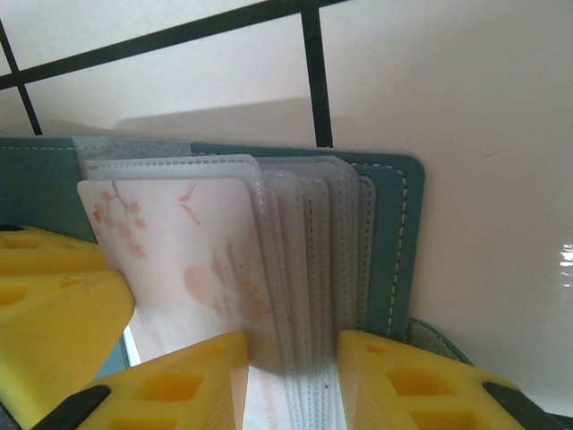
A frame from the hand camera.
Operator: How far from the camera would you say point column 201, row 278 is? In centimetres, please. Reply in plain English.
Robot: 9.0cm from the camera.
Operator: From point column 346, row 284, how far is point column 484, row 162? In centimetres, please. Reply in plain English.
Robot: roughly 3.9cm
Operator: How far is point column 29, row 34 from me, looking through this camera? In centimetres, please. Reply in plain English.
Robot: Point column 29, row 34 sits about 10.4cm away.
